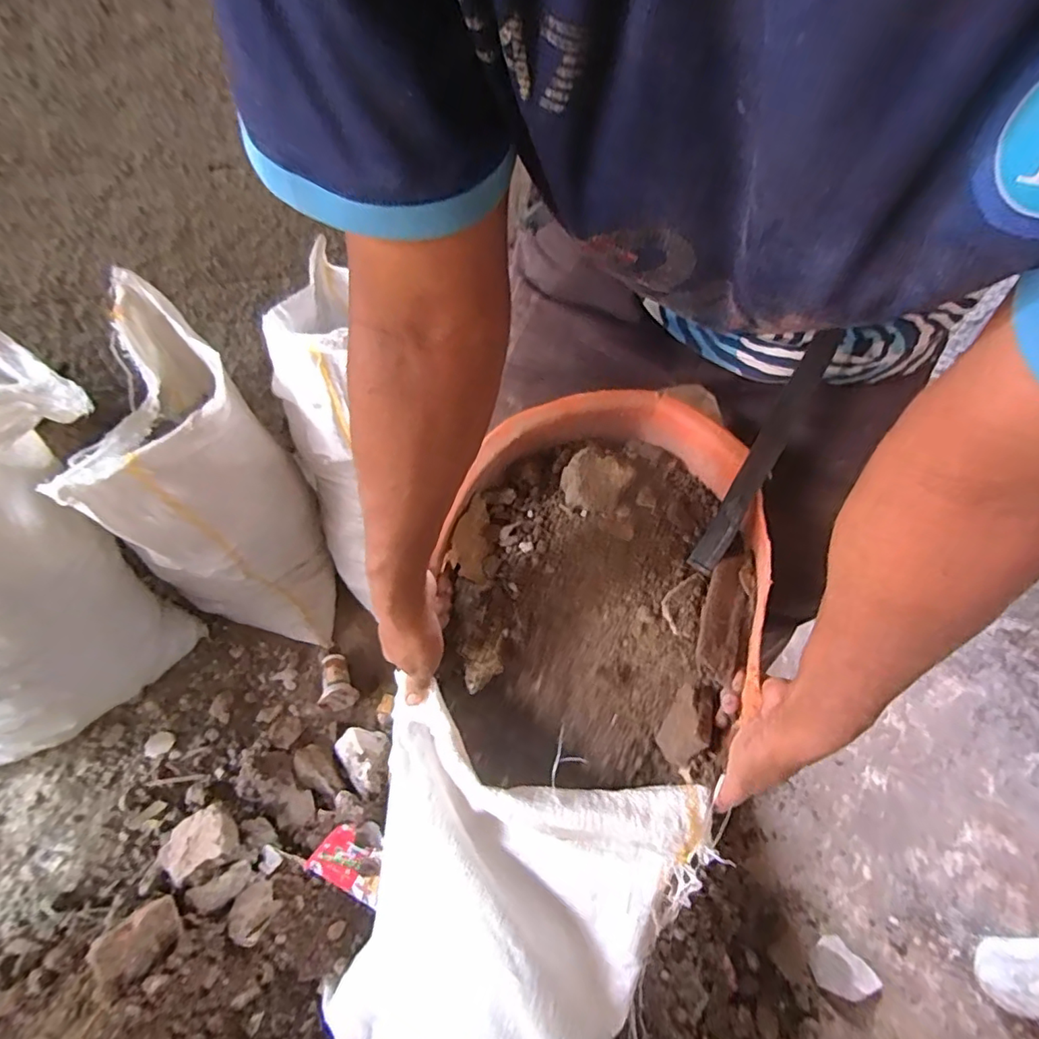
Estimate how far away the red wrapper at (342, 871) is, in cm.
75.7
